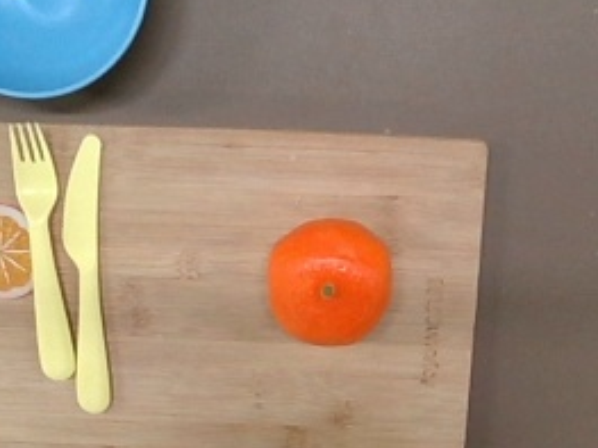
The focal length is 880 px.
Down or up in the picture: which way must the orange at (x=333, y=262) go to end up at the cutting board at (x=230, y=410)?
Answer: down
Locate the cutting board at (x=230, y=410) first; is the orange at (x=333, y=262) on its left or right side in the image?
Answer: right
Does the width of the orange at (x=333, y=262) fall short of 5 centimeters?
Answer: no
